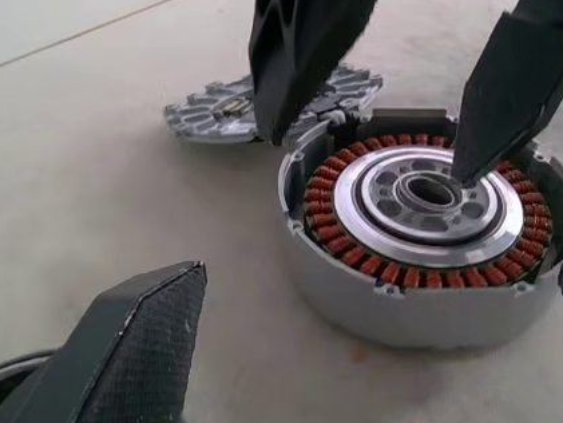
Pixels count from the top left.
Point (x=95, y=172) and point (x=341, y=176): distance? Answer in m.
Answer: Approximately 0.100m.
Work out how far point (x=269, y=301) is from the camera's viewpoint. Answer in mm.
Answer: 161mm or so.
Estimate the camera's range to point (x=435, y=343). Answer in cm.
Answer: About 13.9cm.
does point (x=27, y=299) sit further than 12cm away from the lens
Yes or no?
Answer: Yes.
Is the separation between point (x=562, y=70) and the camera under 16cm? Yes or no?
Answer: Yes.
